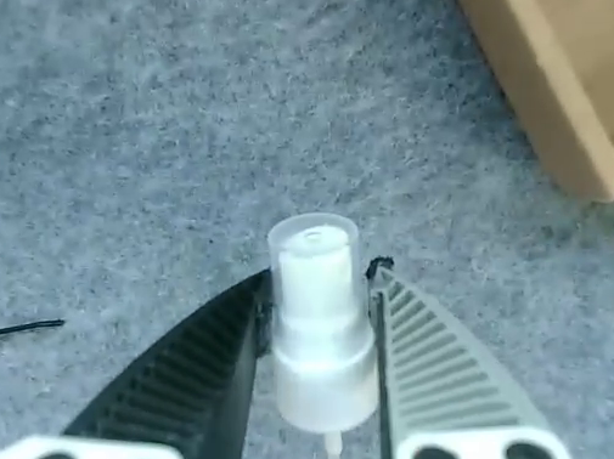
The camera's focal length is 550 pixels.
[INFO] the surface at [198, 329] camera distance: 112 mm.
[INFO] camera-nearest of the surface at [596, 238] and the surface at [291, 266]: The surface at [291, 266].
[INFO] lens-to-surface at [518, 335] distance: 169 mm.
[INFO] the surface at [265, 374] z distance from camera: 180 mm.
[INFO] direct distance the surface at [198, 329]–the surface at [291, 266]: 23 mm.
